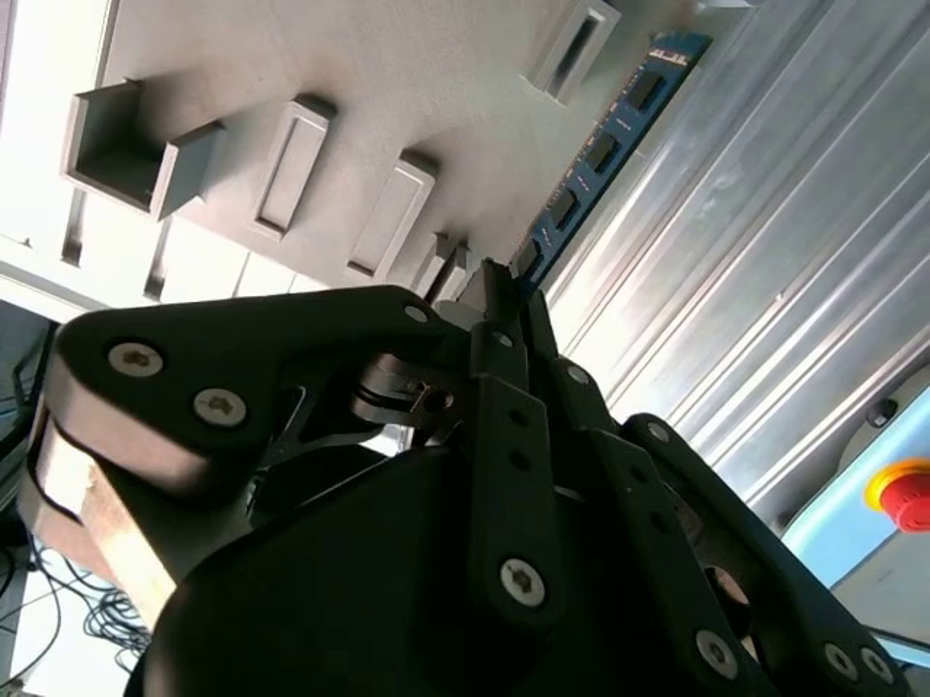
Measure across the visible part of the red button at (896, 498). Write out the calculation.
Real span ≈ 3.1 cm
Endpoints: (896, 462), (896, 526)
Apparent span = 526 - 462 = 64 px
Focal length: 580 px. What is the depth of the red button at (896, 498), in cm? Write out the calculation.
Distance from the camera = focal length * real span / apparent span = 580 * 3.1 / 64 = 28.1 cm
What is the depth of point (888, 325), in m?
0.291
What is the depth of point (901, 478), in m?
0.284
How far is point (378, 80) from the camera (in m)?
0.229
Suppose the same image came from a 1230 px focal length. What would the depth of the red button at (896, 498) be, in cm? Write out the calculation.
Distance from the camera = focal length * real span / apparent span = 1230 * 3.1 / 64 = 59.6 cm
